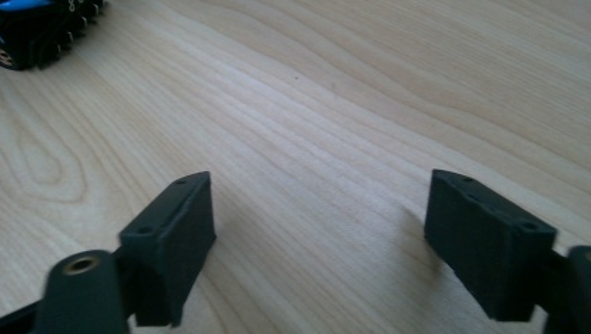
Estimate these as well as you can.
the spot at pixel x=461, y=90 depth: 5.6 inches.
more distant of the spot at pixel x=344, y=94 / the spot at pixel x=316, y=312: The spot at pixel x=344, y=94.
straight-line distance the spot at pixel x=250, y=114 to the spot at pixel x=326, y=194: 1.9 inches.
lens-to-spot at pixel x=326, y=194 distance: 4.6 inches.
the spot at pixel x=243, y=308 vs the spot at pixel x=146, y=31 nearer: The spot at pixel x=243, y=308.
